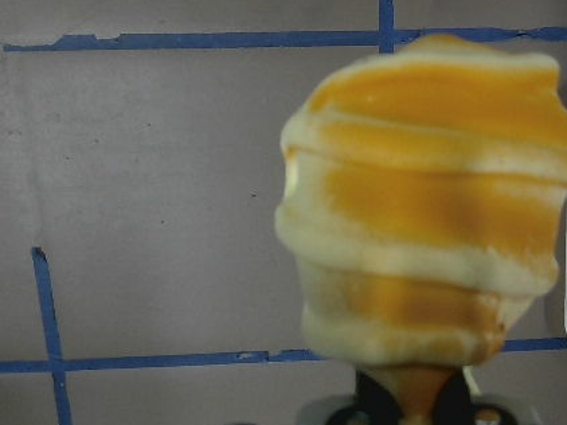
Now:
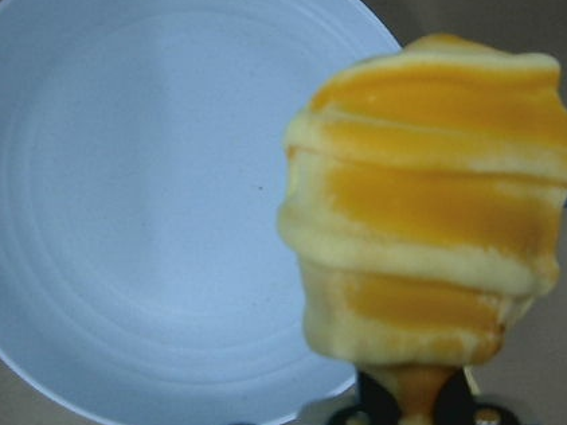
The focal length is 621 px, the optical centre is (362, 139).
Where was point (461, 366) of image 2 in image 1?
on the gripper
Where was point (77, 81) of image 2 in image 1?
out of view
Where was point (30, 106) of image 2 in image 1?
out of view
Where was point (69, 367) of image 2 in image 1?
out of view
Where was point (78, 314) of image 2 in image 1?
out of view
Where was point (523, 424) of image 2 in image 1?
on the gripper
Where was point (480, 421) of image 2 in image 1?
on the gripper
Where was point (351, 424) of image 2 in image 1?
on the gripper
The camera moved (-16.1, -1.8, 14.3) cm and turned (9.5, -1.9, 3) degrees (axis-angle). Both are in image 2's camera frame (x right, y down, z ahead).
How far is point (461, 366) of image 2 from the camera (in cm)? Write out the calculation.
In image 1: it moves with the camera, so can't triangulate
Estimated depth ≈ 13.5 cm
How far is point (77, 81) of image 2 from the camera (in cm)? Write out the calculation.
In image 1: out of view, so can't triangulate
Estimated depth ≈ 26.0 cm
